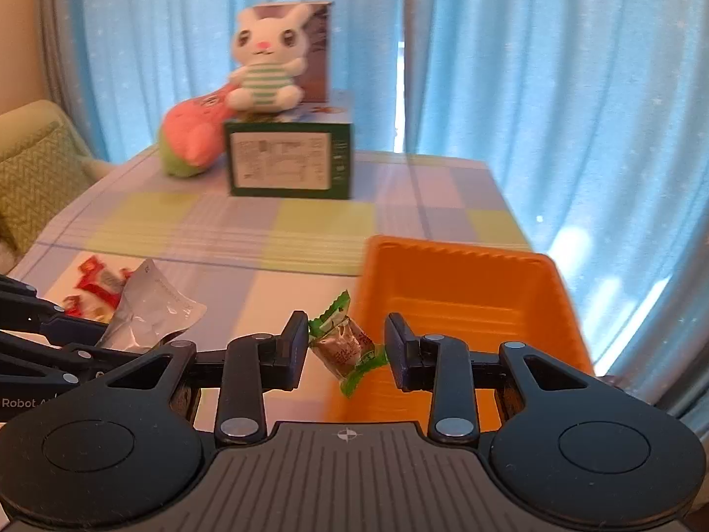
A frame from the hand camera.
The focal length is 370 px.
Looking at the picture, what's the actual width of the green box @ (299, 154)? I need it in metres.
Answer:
I'd estimate 0.136 m.
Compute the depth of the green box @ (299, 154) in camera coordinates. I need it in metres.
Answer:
Estimated at 0.557 m.
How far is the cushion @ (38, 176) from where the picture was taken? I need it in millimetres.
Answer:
The camera is 915 mm from the cushion @ (38, 176).
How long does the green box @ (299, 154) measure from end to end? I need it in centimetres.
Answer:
20.0 cm or so.
